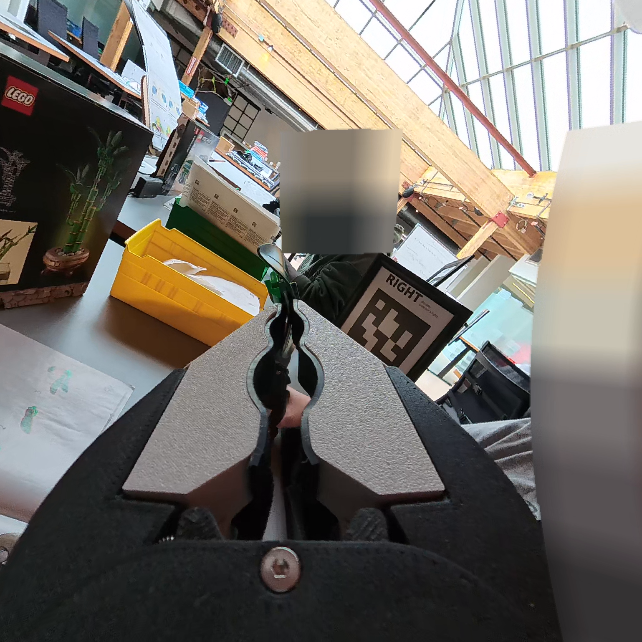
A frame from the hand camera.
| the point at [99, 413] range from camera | 35 cm |
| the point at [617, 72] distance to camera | 506 cm |
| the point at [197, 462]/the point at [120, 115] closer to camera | the point at [197, 462] |
